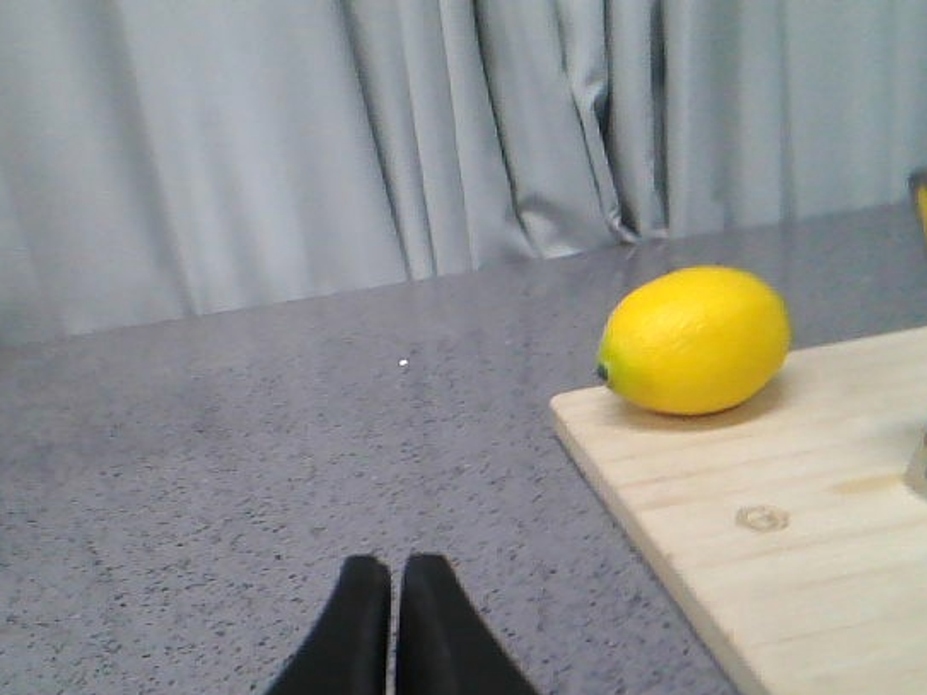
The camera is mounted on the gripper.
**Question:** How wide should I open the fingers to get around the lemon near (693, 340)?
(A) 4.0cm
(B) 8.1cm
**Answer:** B

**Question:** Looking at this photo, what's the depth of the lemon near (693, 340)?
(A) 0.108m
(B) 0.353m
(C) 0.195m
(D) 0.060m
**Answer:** B

